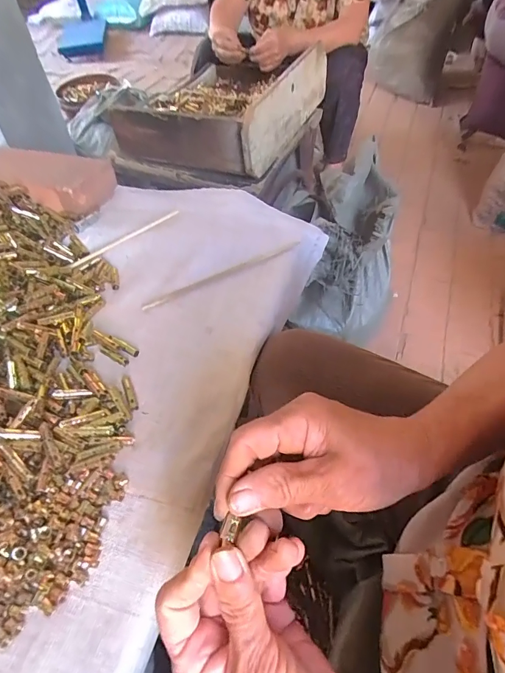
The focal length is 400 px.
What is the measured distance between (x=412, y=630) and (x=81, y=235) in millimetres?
581

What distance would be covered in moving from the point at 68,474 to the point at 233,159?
28.81 inches

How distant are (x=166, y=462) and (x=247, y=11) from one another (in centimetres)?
142.1

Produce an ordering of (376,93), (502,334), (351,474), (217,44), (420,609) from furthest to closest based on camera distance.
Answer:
(376,93), (502,334), (217,44), (420,609), (351,474)

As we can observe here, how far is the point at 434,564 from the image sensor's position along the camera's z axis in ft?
0.902

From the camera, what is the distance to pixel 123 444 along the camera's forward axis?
0.367 metres

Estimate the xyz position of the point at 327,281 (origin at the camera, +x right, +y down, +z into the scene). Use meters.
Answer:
(0.147, -0.108, 0.778)

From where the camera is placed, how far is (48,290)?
0.474 meters

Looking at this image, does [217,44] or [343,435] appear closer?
[343,435]

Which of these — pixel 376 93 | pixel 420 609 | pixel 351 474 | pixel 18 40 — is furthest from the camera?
pixel 376 93

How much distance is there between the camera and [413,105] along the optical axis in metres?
1.969

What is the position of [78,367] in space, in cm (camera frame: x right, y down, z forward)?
(-18.8, 3.4, 42.8)

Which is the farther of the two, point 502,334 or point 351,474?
point 502,334

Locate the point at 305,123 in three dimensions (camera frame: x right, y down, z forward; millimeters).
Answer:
(142, -573, 1061)

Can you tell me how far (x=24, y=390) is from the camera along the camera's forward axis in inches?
16.09

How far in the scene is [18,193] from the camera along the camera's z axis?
22.45 inches

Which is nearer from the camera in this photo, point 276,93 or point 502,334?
point 276,93

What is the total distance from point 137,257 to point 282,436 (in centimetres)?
38.8

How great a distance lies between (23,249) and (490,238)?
1.379 metres

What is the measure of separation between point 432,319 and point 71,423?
108.2 cm

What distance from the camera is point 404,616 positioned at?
0.980ft

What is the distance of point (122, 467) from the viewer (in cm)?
36.1

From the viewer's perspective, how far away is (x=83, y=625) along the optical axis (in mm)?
289
